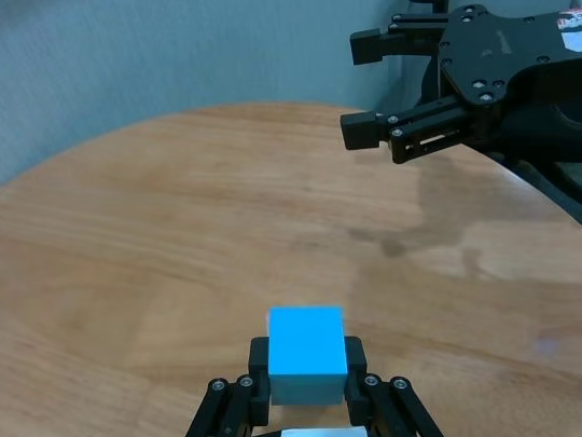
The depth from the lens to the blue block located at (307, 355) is 16 centimeters.
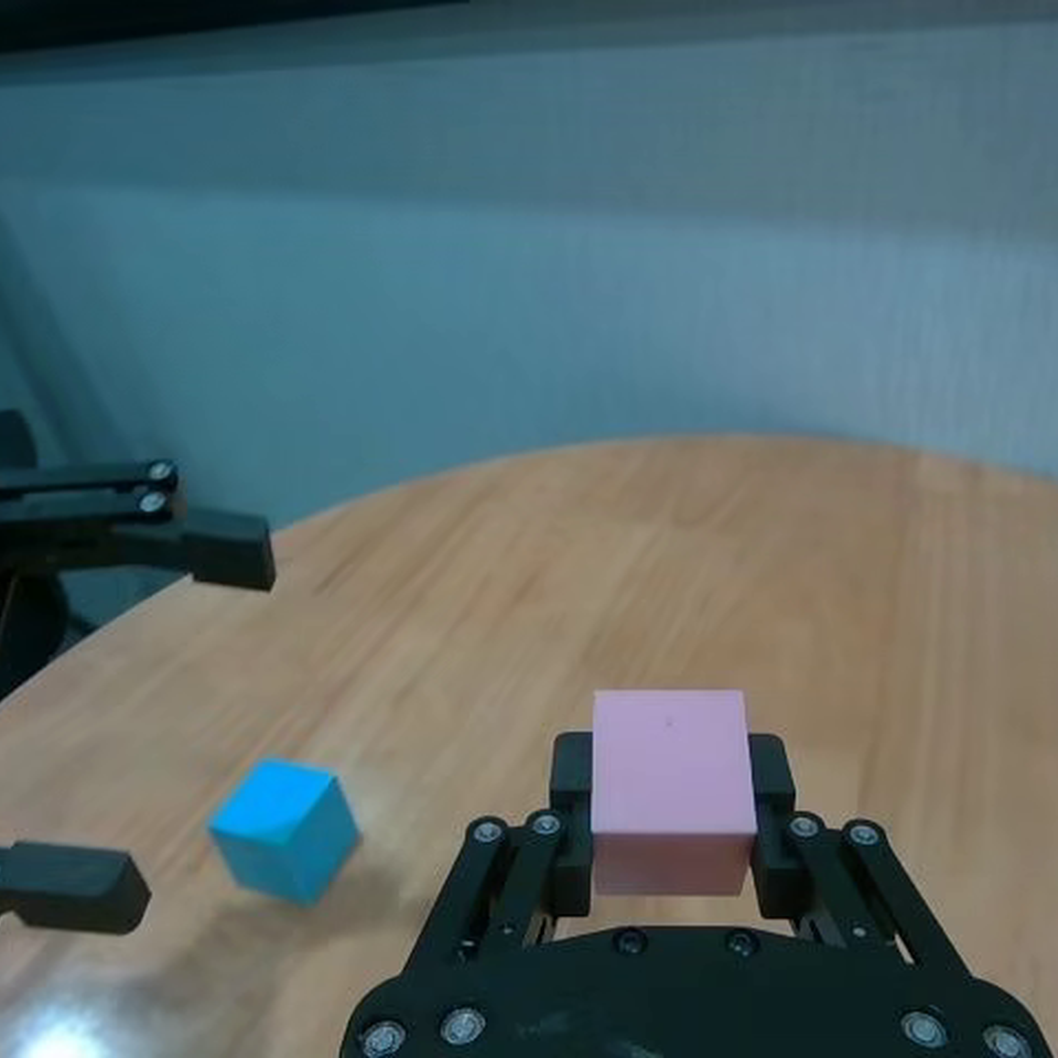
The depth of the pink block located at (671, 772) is 15 centimeters.
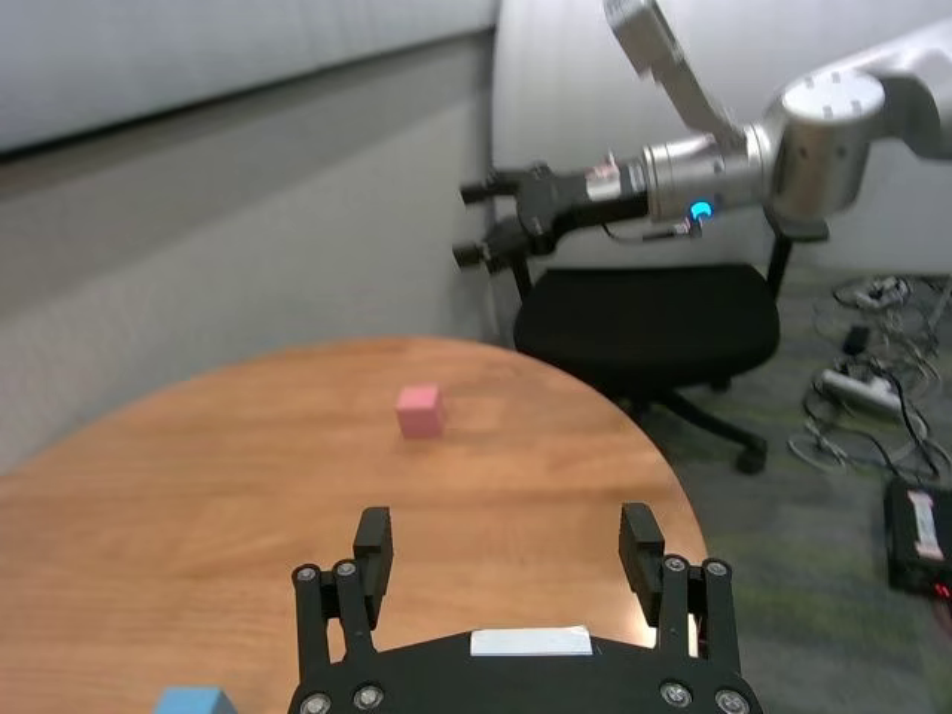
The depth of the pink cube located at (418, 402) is 45 centimeters.
